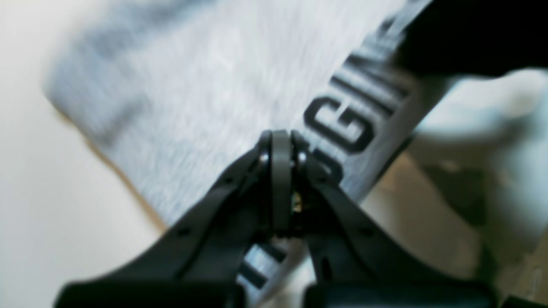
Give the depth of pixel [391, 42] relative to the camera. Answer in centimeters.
15.2 cm, roughly.
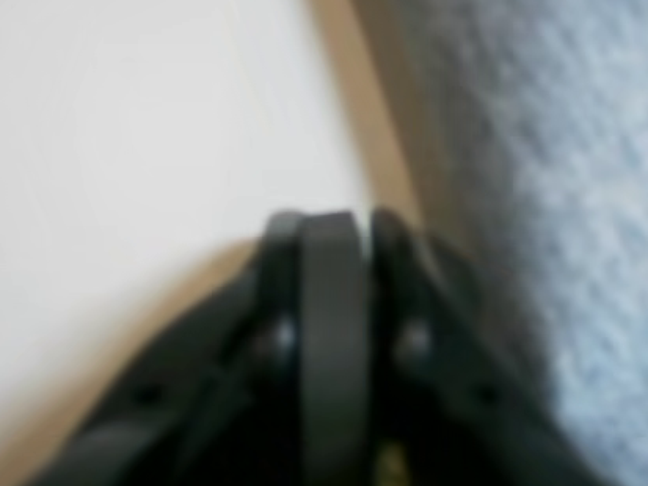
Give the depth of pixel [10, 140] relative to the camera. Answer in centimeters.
11.5 cm, roughly.
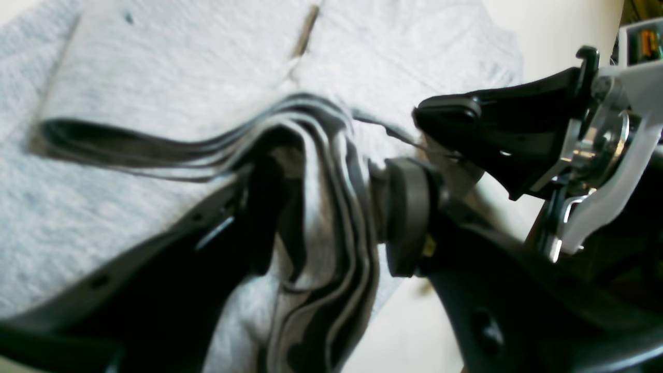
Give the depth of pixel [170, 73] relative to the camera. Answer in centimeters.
12.5 cm, roughly.
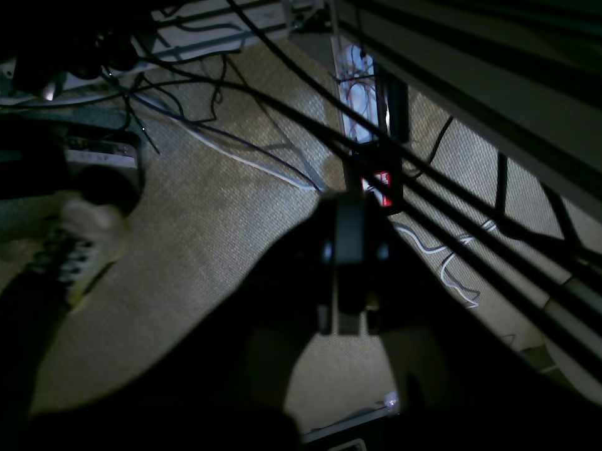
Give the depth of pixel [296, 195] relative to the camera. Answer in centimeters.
66.0 cm, roughly.
